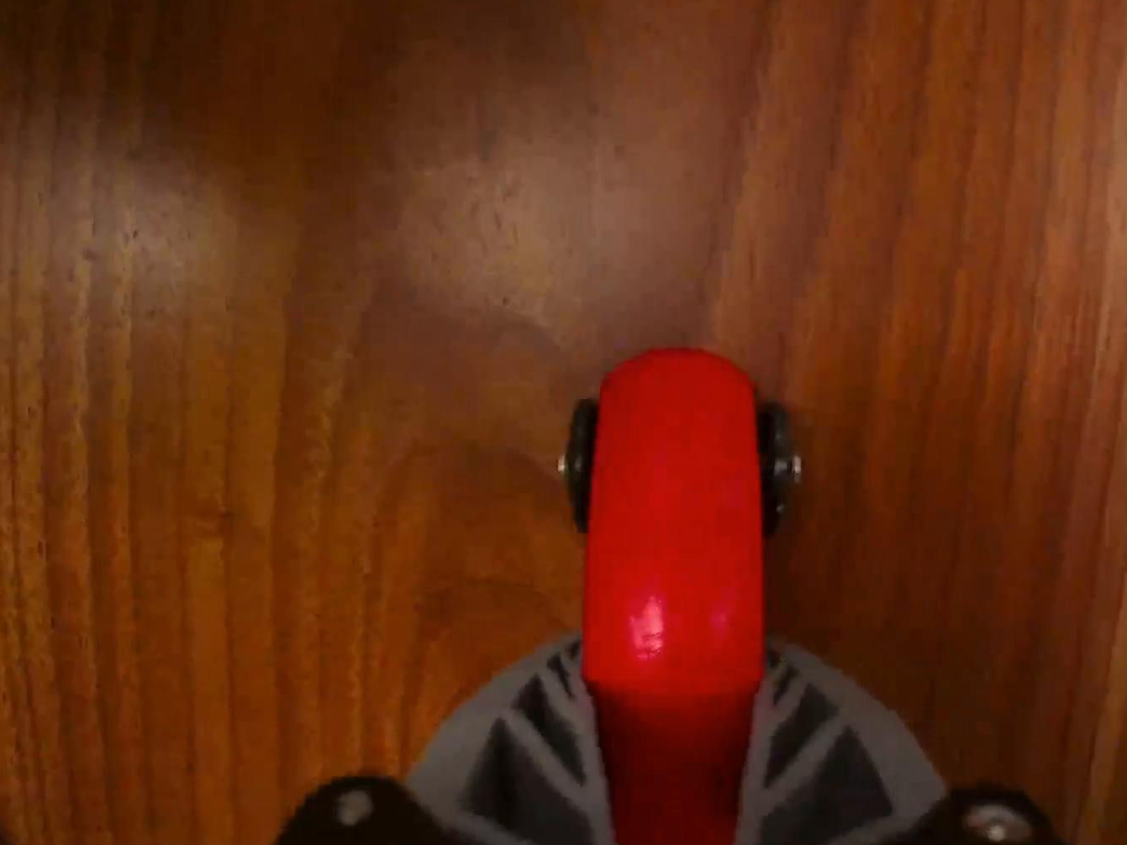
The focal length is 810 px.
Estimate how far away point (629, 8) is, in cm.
11.9
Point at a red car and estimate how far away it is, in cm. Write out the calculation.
Location: (672, 524)
Edge pixels: (583, 649), (763, 633)
Size in pixels = sqrt((763 - 583)**2 + (649 - 633)**2) = 181 px
Physical size ~ 2.2 cm
Depth = focal length * physical size / size in pixels = 810 * 2.2 / 181 = 9.8 cm
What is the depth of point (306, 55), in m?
0.120
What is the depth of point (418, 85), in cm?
12.1
